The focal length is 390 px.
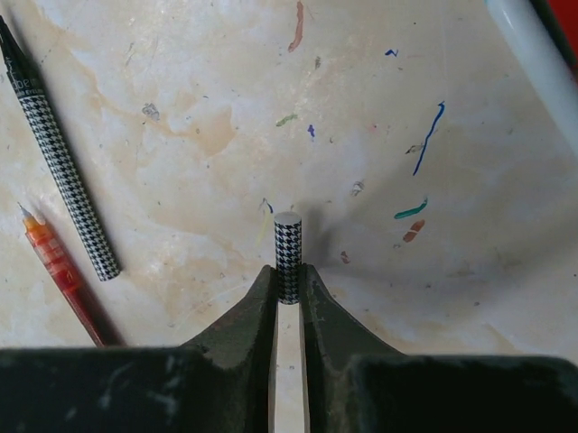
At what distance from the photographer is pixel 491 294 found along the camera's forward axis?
13.6 cm

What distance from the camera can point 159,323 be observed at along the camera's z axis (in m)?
0.193

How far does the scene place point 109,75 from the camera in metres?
0.153

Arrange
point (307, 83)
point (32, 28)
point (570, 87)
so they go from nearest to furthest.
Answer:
point (570, 87) → point (307, 83) → point (32, 28)

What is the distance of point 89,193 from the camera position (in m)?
0.177

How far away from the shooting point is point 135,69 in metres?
0.149

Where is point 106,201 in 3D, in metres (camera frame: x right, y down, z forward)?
(-0.081, -0.007, 0.176)

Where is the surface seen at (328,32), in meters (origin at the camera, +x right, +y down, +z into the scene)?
(0.012, -0.058, 0.123)

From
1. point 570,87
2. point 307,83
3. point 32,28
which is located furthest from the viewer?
point 32,28

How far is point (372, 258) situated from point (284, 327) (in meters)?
0.053

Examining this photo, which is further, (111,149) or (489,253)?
(111,149)

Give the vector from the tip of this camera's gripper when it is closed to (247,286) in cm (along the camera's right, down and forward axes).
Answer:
(-1.9, 0.9, 2.0)

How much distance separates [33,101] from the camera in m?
0.160

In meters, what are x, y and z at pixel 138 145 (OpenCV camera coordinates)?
(-0.061, -0.029, 0.160)

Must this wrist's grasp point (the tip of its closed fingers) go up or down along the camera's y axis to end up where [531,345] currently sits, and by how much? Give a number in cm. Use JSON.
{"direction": "down", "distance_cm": 2.5}

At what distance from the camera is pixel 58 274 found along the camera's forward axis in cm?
19.1

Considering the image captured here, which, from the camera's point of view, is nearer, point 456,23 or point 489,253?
point 456,23

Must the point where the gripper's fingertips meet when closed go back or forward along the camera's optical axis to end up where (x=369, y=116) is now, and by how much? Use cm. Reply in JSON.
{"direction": "back", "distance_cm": 2.1}

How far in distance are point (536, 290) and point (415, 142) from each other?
0.067 meters

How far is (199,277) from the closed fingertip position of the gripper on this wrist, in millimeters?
49

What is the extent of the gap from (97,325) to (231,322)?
0.465 feet

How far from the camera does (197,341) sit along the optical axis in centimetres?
8.3

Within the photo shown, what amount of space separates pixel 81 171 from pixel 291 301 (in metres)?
0.109

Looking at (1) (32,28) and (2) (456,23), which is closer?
(2) (456,23)

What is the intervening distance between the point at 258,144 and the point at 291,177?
0.017 meters

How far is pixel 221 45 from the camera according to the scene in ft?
0.443

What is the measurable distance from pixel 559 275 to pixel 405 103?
0.078m
